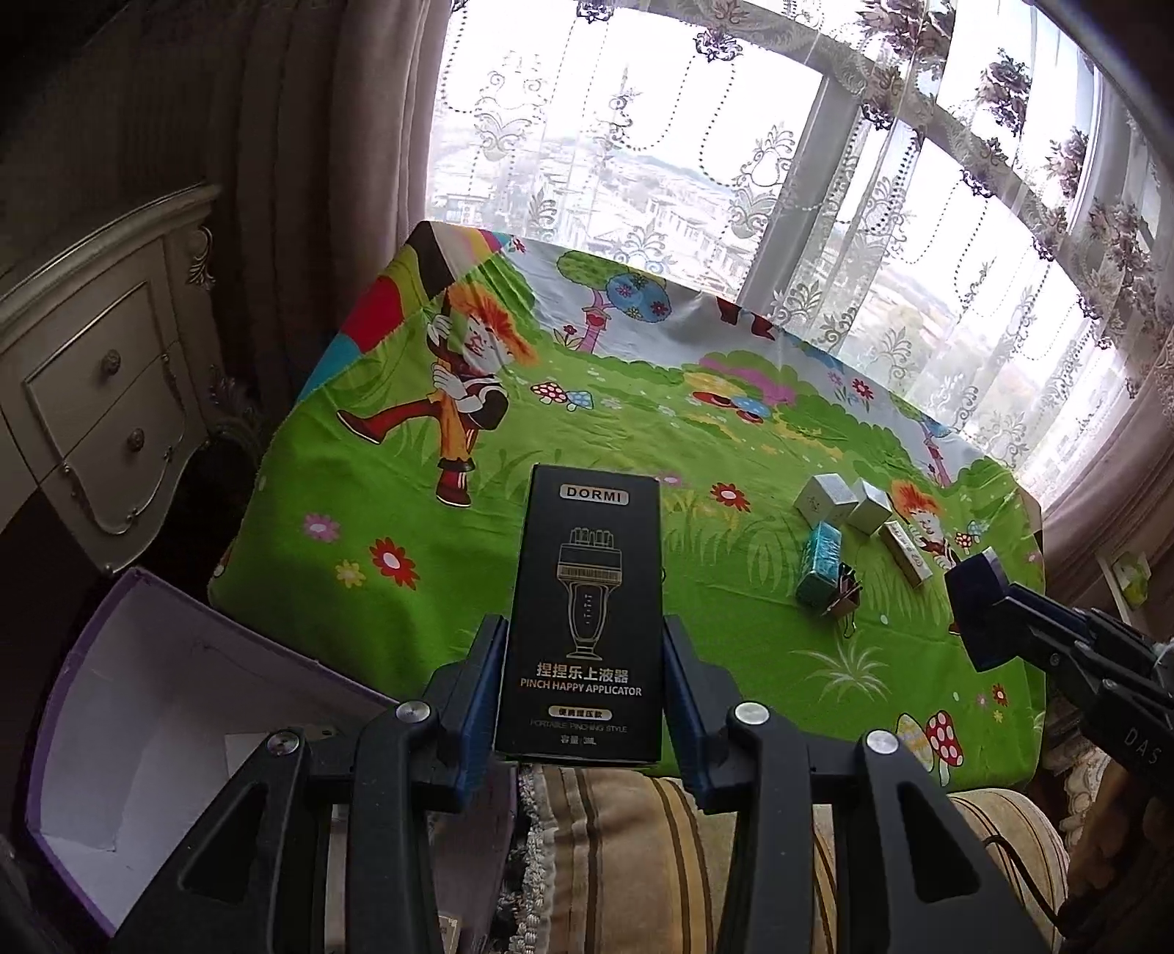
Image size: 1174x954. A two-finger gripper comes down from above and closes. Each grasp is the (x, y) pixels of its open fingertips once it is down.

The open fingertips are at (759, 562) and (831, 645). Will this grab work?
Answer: No

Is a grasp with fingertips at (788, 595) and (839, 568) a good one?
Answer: Yes

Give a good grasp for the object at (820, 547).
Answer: [[790, 540], [856, 615]]

